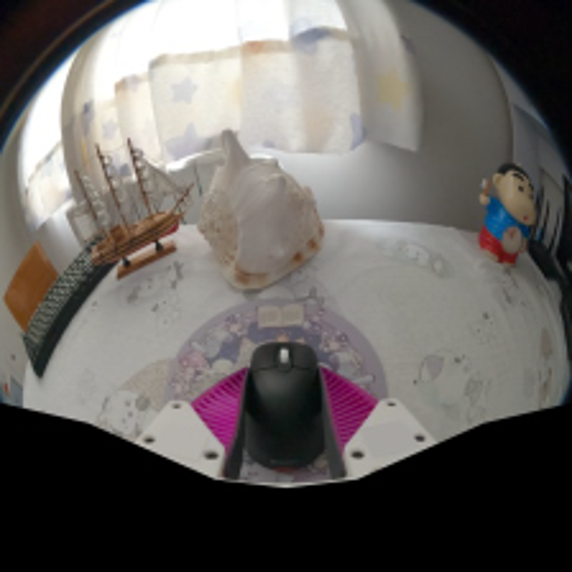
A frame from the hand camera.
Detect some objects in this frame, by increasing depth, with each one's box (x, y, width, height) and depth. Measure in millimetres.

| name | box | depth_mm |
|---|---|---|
| round purple mouse pad | [166, 299, 222, 102] | 232 |
| large white seashell | [199, 130, 125, 159] | 248 |
| wooden model sailing ship | [77, 140, 117, 138] | 286 |

